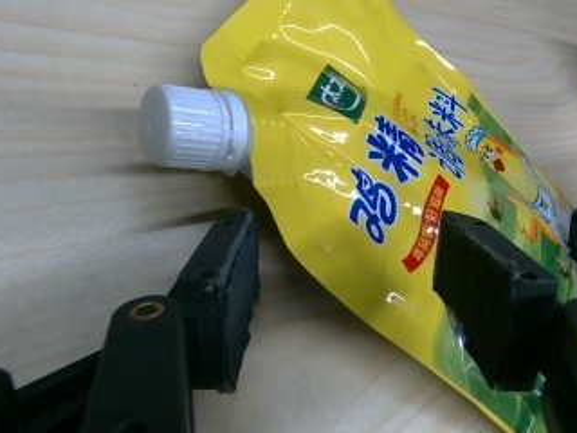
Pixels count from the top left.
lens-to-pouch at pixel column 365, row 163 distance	4.4 in.
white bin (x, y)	White bin not visible.
